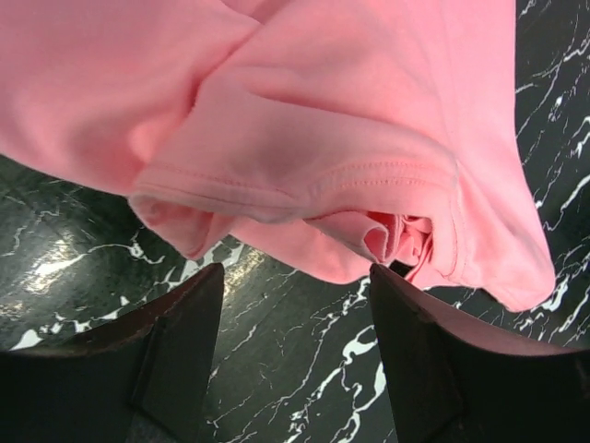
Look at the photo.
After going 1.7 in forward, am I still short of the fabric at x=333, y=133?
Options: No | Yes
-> No
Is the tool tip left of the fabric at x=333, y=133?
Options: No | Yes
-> Yes
